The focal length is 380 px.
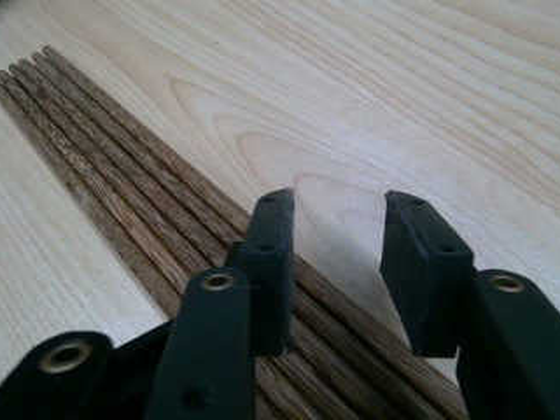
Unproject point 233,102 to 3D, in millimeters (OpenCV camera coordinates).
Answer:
(-19, -44, 157)

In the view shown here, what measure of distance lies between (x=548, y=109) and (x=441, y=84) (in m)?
0.040

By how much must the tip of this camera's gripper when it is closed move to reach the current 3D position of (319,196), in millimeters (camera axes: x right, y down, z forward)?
(-4, -11, 19)

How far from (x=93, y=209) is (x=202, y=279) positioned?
89 millimetres

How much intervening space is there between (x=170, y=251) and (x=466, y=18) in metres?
0.158

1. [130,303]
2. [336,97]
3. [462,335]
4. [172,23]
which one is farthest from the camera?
[172,23]

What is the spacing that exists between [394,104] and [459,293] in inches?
3.75

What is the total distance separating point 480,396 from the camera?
6.0 centimetres

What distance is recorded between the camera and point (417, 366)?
3.95 inches

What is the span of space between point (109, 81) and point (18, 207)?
0.066m

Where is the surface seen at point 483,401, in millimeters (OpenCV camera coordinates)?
(33, 31, 58)

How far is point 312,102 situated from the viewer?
151 mm

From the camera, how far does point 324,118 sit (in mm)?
146

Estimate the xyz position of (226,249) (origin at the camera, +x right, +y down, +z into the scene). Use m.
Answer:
(-0.017, 0.013, 0.123)

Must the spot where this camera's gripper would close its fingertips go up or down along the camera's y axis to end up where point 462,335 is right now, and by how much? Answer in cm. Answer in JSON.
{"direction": "down", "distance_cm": 1.7}

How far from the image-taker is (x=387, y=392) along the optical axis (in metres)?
0.098

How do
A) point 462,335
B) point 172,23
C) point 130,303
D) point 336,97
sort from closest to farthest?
point 462,335 → point 130,303 → point 336,97 → point 172,23

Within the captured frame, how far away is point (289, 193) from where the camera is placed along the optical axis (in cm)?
9.9

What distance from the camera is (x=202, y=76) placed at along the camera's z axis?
0.168m

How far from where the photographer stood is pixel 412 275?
0.076 meters

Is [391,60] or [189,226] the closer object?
[189,226]

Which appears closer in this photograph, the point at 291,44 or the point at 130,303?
the point at 130,303

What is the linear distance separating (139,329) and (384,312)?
73 millimetres

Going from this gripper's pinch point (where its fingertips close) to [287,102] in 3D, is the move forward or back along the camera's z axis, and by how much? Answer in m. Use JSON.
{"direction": "forward", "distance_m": 0.042}

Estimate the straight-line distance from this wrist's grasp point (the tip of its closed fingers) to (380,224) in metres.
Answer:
0.019

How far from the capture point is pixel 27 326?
0.409 feet

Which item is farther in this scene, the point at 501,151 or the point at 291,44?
the point at 291,44
